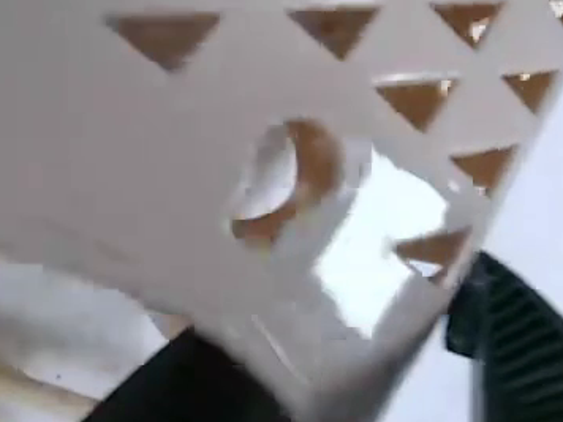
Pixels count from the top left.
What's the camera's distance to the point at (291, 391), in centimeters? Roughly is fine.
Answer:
11 centimeters
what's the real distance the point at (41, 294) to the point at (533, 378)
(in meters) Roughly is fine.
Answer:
0.11 meters
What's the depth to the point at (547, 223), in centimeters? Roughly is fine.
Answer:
21 centimeters
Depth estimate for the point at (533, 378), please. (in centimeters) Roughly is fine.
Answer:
10 centimeters
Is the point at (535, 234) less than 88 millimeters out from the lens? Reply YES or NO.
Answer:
NO
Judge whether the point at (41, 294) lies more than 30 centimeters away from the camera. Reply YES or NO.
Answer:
NO
